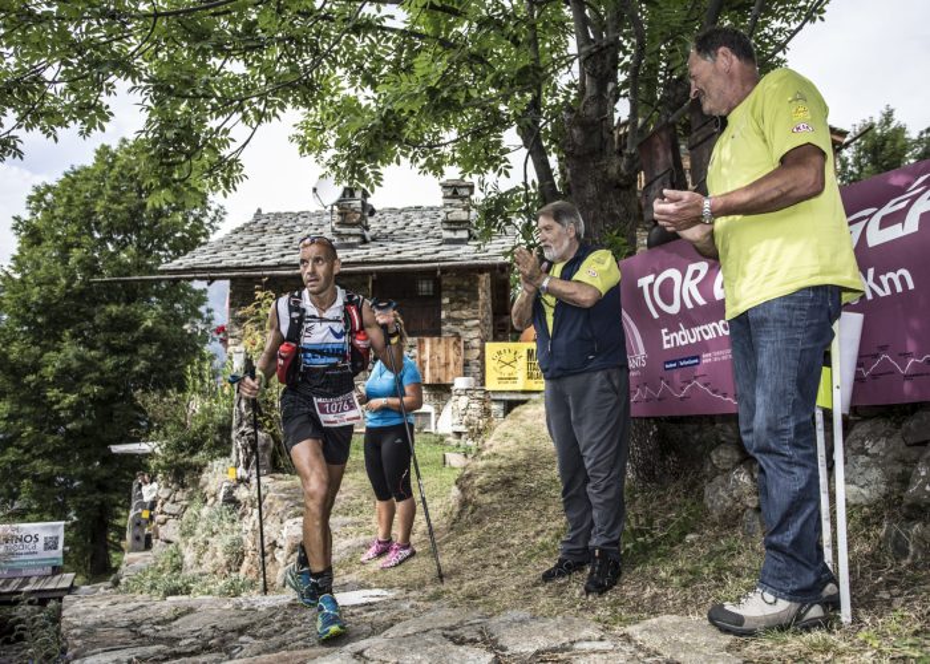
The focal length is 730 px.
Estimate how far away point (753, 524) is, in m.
3.998
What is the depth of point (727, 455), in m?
4.422
